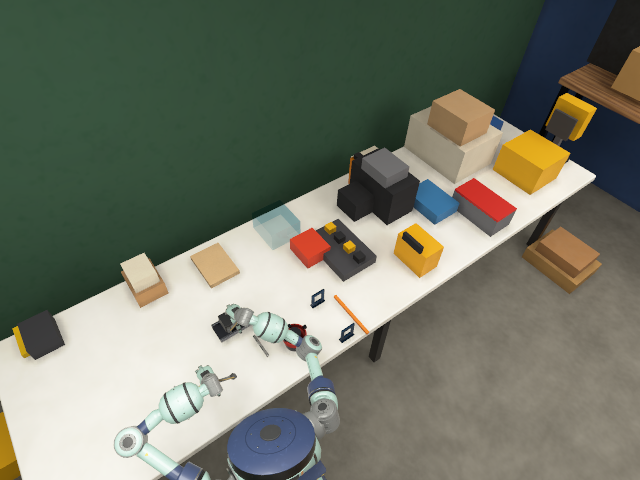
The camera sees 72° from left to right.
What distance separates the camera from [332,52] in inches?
110.69

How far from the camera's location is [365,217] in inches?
110.89

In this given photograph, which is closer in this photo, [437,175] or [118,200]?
[118,200]

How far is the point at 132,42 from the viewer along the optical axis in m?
2.05

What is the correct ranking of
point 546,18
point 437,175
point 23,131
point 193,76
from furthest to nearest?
1. point 546,18
2. point 437,175
3. point 193,76
4. point 23,131

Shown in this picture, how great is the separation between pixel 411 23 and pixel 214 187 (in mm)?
1766

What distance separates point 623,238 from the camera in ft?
12.55

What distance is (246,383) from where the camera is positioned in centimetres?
209.2

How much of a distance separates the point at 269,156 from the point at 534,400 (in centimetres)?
238.0

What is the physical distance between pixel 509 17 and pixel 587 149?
1443mm

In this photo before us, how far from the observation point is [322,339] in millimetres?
2251

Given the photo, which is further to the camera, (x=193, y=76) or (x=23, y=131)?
(x=193, y=76)

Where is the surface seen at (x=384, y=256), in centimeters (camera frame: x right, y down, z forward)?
(38.0, 9.7, 261.3)

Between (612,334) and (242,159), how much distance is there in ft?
9.53

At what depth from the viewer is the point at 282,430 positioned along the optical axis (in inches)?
53.78

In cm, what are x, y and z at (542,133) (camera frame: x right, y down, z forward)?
(189.3, -90.6, 377.7)

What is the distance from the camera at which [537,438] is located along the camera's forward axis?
272.4 centimetres

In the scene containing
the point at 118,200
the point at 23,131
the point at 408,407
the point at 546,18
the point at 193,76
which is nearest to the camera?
the point at 23,131

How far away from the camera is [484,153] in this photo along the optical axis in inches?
118.99

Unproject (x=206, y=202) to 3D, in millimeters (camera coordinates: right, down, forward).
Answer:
(-760, -251, 2973)

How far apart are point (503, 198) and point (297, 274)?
4.926ft

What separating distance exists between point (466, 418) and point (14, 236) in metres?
2.80

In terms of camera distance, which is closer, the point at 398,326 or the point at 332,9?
the point at 332,9
